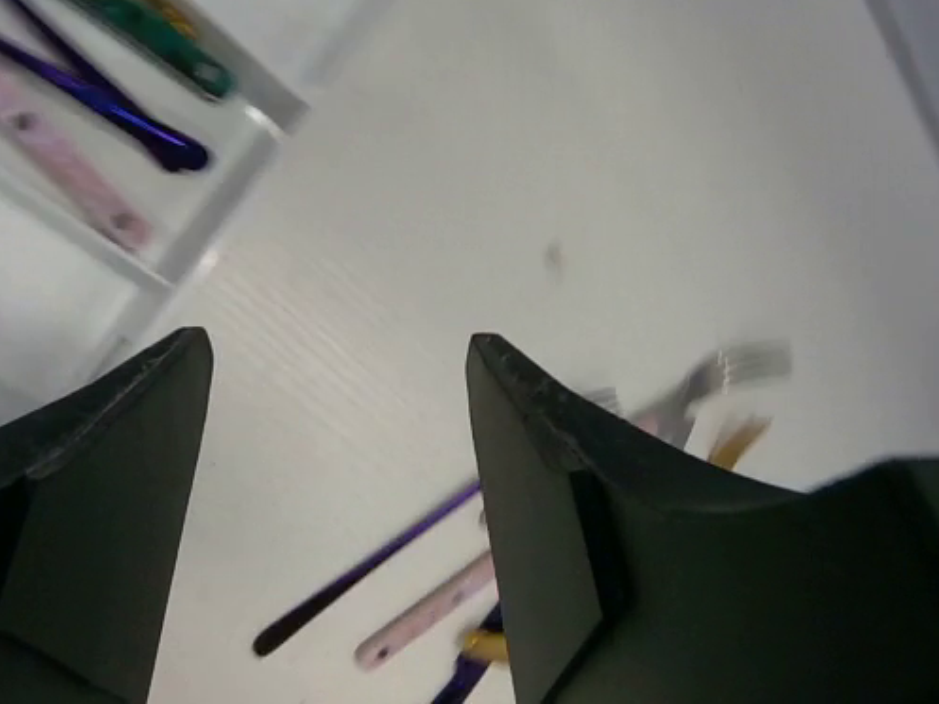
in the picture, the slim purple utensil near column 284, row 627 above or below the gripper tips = below
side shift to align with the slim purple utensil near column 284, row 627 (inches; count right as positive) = -1.3
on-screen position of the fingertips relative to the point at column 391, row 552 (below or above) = above
